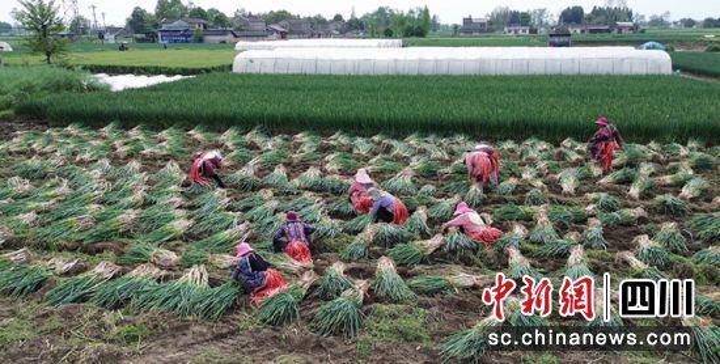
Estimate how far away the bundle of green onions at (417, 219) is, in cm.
603.1
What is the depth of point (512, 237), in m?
5.60
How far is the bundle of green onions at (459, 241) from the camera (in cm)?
555.5
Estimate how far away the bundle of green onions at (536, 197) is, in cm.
697.7
